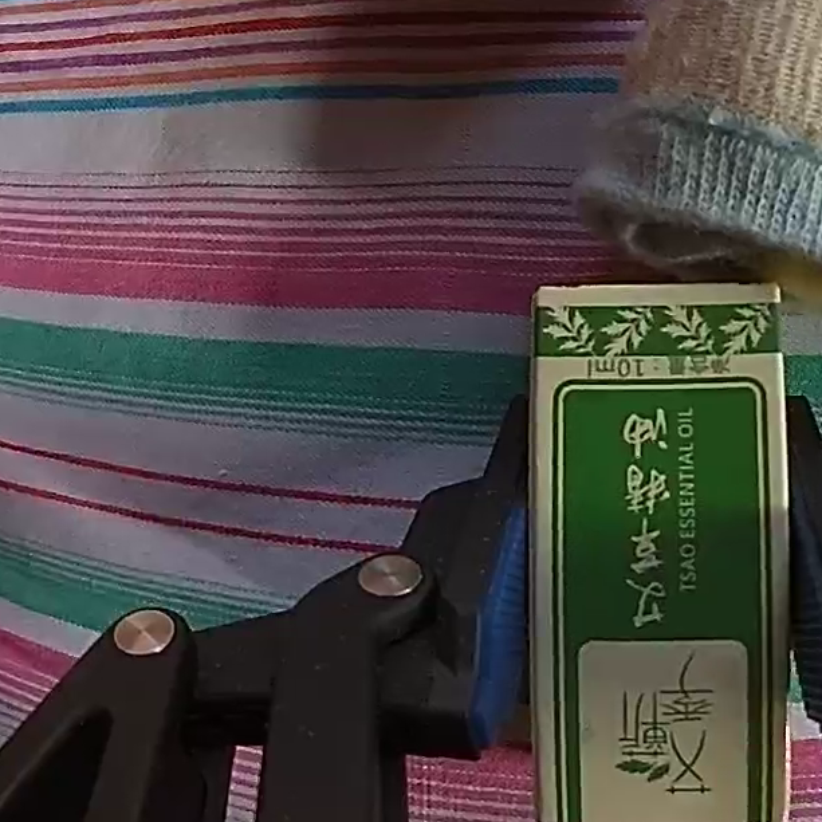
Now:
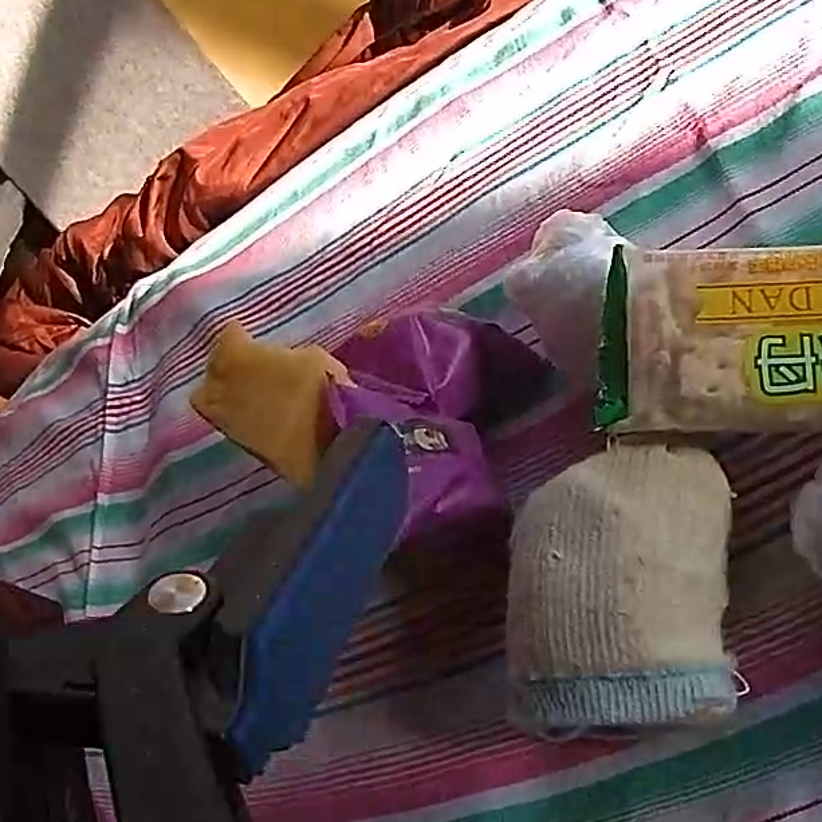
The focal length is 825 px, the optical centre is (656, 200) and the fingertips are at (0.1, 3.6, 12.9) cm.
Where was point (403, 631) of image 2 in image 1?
[358, 4]
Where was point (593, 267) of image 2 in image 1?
out of view
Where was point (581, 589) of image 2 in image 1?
out of view
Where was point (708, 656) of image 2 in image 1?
out of view
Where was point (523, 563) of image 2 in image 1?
out of view
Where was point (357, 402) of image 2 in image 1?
out of view
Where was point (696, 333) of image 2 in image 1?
out of view
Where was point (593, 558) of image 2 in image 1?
out of view
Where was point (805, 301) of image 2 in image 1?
out of view
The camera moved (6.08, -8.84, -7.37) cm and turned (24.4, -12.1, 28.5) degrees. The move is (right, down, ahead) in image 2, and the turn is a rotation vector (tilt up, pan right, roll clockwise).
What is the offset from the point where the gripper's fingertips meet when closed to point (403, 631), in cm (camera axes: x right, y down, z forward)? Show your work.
In image 1: (358, 4)
Lens distortion: too large to triangulate
Estimated depth ≈ 23.0 cm
Right of the camera ≈ -8.1 cm
Down from the camera ≈ 13.8 cm
From the fingertips = (right, down, depth) - fingertips = (-8.1, 13.8, 23.0) - (0.1, 3.6, 12.9) = (-8.2, 10.2, 10.1) cm
If I closed now, would that point be between the fingertips? no
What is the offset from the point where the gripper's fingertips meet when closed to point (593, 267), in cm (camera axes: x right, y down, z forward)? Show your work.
In image 1: out of view, so can't triangulate
Estimated depth ≈ 23.7 cm
Right of the camera = (x - centre x) × depth / focal length = (593 - 656) × 23.7 / 825 = -1.8 cm
Down from the camera = (y - centre y) × depth / focal length = (267 - 200) × 23.7 / 825 = 1.9 cm
From the fingertips = (right, down, depth) - fingertips = (-1.8, 1.9, 23.7) - (0.1, 3.6, 12.9) = (-1.9, -1.7, 10.8) cm
If I closed now, would that point be between the fingertips? no
